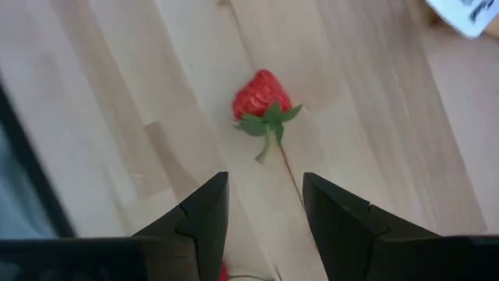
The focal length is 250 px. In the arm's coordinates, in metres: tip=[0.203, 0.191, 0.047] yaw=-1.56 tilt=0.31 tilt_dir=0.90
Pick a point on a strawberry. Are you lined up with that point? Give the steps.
Strawberry: pixel (261, 98)
Spot straight below the gripper: (285, 156)
Offset right in the picture ≈ -0.011 m
Offset up in the picture ≈ 0.036 m
Picture right, in the arm's axes = (cos(yaw), sin(yaw)) = (cos(-1.56), sin(-1.56)) = (0.011, -1.000)
Picture up, in the arm's axes = (-sin(yaw), cos(yaw)) = (1.000, 0.011)
Move = offset right · picture right + offset up · picture up = -0.011 · (0.011, -1.000) + 0.036 · (1.000, 0.011) = (0.036, 0.011) m
Target = tip + move = (0.203, 0.191) + (0.036, 0.011) = (0.239, 0.202) m
Length of the move = √(0.036² + 0.011²) = 0.038 m
Lined up (within 0.02 m)? 0.038 ≥ 0.02, so no
